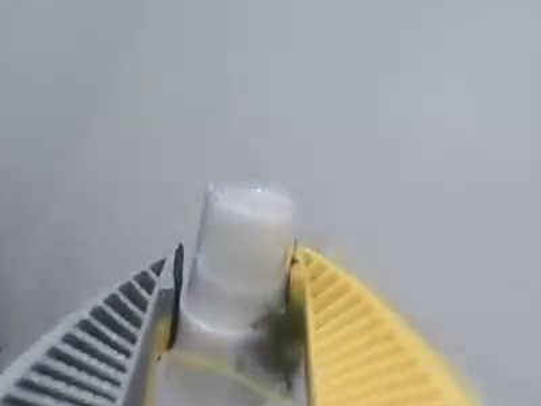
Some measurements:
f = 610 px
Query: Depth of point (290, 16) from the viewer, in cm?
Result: 63.6
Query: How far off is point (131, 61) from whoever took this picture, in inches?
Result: 30.4
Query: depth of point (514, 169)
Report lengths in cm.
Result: 47.8
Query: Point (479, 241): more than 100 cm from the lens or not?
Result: No
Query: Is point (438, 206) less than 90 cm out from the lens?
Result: Yes
